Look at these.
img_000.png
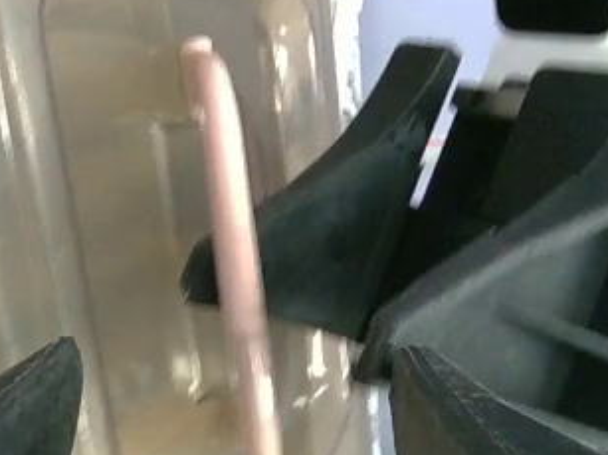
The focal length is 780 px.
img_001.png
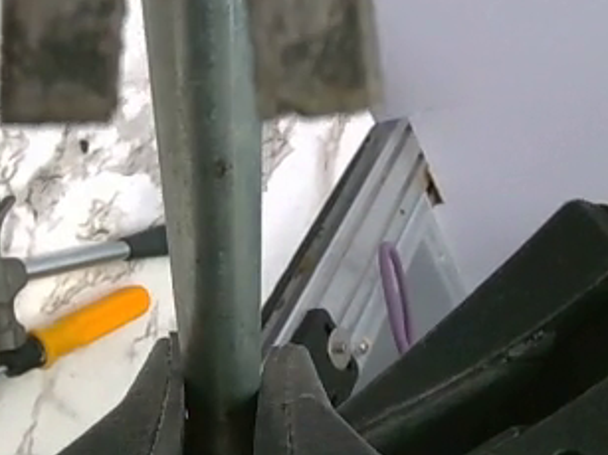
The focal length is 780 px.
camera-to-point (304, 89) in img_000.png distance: 27.0 centimetres
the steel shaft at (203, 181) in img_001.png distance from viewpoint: 10.1 centimetres
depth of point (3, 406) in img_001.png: 33.0 centimetres
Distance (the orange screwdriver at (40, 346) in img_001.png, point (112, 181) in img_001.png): 10.0 centimetres
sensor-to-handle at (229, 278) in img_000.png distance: 19.2 centimetres
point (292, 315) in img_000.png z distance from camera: 21.8 centimetres
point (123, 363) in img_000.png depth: 18.8 centimetres
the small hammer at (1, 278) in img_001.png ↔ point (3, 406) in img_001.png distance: 5.7 centimetres
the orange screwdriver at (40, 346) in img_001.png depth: 33.2 centimetres
